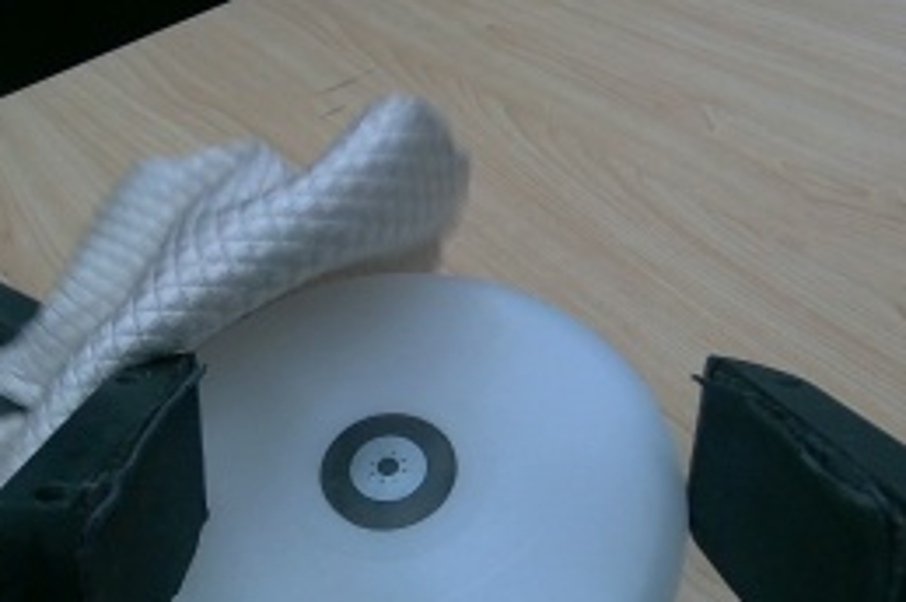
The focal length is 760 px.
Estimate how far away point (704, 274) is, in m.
0.291
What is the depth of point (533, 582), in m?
0.085
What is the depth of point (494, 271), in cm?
30.6
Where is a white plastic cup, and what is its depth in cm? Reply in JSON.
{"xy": [414, 516], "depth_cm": 9.1}
